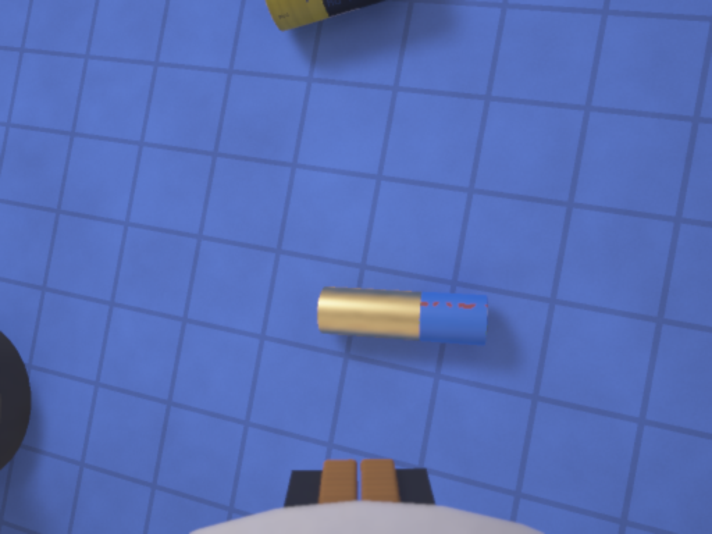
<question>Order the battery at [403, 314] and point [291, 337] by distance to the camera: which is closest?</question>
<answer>The battery at [403, 314]</answer>
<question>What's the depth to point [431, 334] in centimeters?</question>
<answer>19.2 cm</answer>
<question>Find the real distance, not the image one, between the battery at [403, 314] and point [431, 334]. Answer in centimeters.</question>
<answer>1.4 cm</answer>
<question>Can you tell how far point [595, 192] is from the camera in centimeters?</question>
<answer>20.0 cm</answer>
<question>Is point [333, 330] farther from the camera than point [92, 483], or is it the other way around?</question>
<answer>Point [92, 483]</answer>
